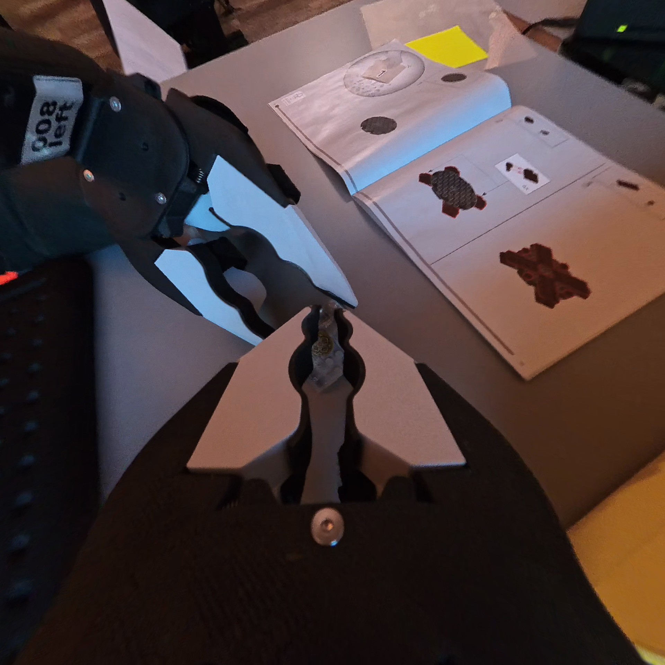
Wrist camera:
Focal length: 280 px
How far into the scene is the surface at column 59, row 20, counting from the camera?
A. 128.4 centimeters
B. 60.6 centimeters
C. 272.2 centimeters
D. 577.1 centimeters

C

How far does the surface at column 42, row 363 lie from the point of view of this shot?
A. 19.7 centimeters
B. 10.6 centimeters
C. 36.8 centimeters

A

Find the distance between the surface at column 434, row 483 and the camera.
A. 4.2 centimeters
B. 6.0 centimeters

B

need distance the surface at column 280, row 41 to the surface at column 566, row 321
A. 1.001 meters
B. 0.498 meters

B

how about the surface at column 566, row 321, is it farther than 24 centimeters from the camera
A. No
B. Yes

A

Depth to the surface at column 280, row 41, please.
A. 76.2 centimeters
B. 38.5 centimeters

B

